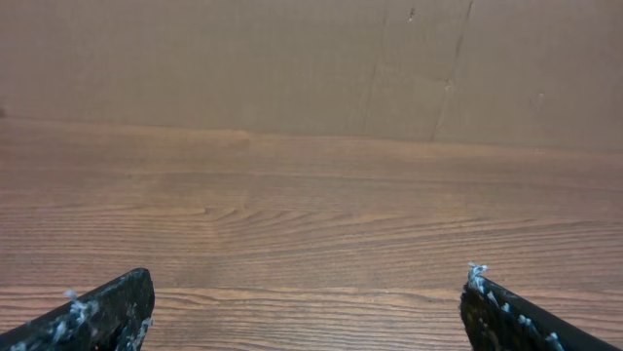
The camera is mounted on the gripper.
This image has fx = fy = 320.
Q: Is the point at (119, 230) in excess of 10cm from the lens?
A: Yep
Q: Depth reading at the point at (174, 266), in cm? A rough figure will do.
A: 31cm
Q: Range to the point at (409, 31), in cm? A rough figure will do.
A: 55cm
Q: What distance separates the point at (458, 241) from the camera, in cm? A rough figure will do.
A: 38cm
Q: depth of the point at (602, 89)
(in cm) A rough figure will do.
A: 62cm
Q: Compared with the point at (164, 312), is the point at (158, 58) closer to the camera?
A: Nope
